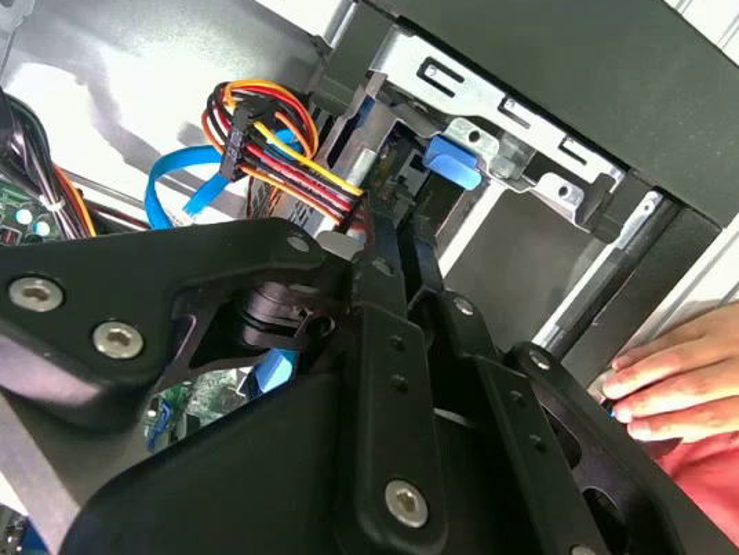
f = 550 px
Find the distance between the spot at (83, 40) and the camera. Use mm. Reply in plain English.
The range from the camera to the spot at (83, 40) is 257 mm.

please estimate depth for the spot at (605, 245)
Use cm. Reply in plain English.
From the lens, the spot at (605, 245) is about 17.3 cm away.

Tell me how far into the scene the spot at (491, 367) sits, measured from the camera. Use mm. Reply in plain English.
In this image, the depth of the spot at (491, 367) is roughly 104 mm.

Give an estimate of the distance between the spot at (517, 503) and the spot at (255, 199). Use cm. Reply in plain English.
Between the spot at (517, 503) and the spot at (255, 199), the distance is 22.1 cm.

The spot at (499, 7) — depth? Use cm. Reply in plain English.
In camera coordinates, the spot at (499, 7) has a depth of 12.4 cm.

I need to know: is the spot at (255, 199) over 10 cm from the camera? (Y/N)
Y

